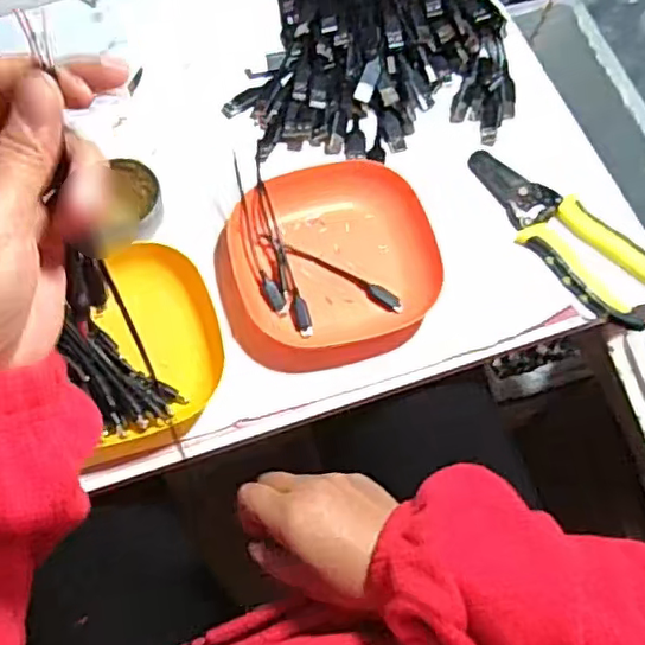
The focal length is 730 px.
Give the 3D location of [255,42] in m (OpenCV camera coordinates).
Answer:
(-0.059, -0.235, 0.620)

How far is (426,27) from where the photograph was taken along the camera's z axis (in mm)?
597

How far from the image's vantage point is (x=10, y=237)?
0.808ft

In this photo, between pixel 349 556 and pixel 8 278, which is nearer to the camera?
pixel 8 278

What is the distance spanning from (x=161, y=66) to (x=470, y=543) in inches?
17.63

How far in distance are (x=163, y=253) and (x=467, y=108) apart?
26.6 centimetres

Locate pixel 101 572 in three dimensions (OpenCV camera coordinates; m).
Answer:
(-0.159, 0.179, 0.505)

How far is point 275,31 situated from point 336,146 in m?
0.131

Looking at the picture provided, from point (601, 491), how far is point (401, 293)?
400 millimetres

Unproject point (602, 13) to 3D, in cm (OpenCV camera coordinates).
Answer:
(37.5, -42.0, 105.6)

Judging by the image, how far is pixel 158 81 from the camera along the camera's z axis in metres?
0.600

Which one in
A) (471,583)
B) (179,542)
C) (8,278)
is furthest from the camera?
(179,542)

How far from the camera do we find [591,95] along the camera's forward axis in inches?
39.07

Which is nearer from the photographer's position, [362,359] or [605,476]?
[362,359]

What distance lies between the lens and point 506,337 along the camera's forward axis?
1.691 feet

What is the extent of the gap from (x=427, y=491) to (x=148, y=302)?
0.725ft

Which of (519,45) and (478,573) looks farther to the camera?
(519,45)

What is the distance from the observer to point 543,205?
556mm

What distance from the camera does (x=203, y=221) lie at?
1.801ft

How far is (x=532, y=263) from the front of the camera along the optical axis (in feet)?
1.776

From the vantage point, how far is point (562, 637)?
14.69 inches

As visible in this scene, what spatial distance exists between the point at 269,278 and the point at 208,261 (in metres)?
0.052

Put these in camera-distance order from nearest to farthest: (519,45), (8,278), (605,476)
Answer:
(8,278), (519,45), (605,476)
